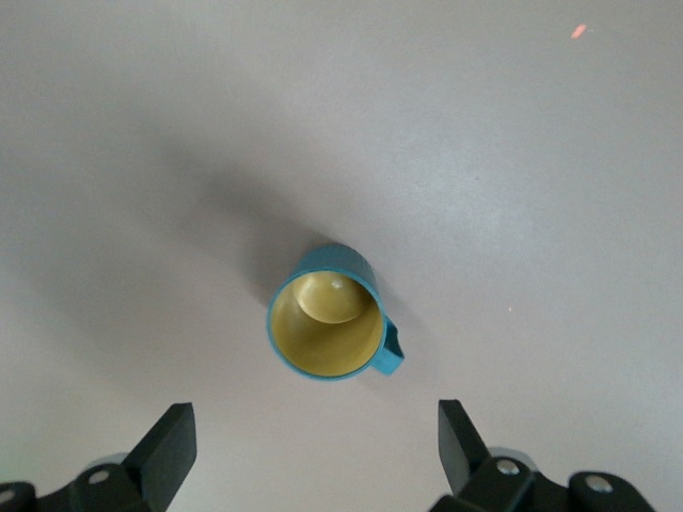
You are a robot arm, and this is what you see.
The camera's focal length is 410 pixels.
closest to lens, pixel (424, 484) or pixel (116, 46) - Pixel (116, 46)
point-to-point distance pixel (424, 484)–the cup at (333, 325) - 19.8 cm
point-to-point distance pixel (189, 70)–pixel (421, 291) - 26.1 cm
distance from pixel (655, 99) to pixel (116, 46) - 41.9 cm
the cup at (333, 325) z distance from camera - 34.0 cm
